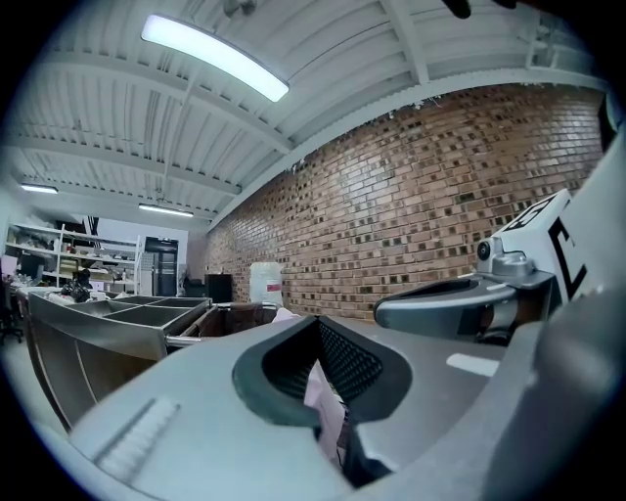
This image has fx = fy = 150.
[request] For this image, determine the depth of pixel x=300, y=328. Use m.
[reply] 0.085 metres.
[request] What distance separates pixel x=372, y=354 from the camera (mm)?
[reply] The depth is 60 millimetres.
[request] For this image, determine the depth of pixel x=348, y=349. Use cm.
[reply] Depth: 7.1 centimetres.
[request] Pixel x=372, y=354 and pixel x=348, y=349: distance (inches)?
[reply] I'd say 0.6 inches.
